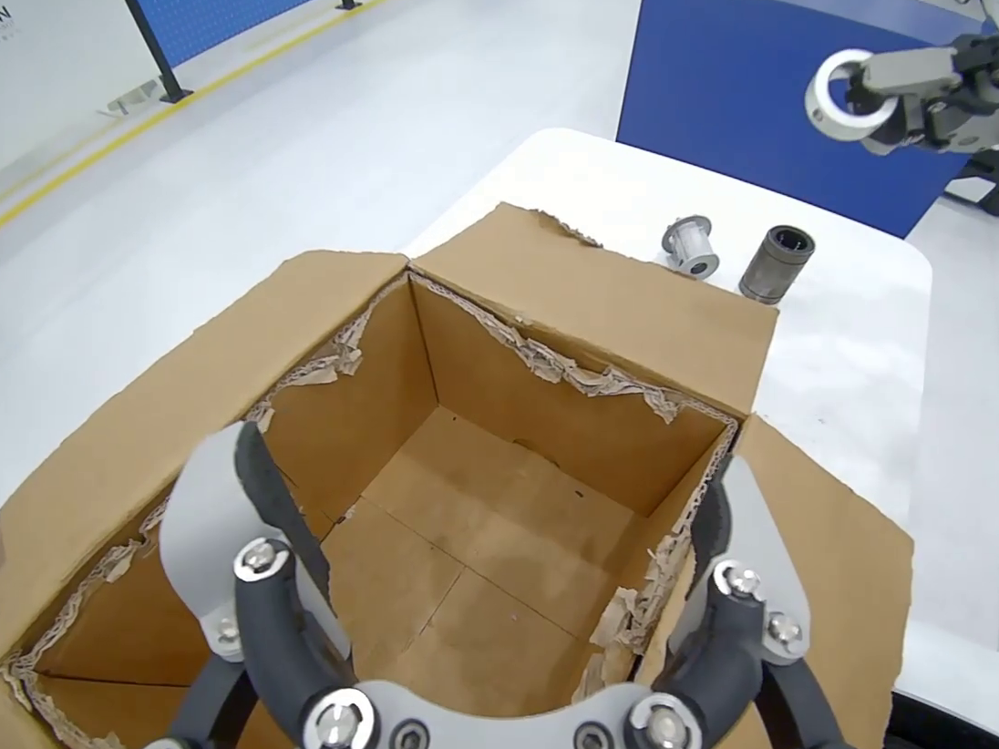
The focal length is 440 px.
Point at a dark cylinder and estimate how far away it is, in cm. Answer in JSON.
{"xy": [788, 247], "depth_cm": 47.2}
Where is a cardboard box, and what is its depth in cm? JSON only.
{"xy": [500, 424], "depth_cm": 38.1}
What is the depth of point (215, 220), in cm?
165.9
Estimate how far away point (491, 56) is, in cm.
240.3
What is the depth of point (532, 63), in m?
2.352
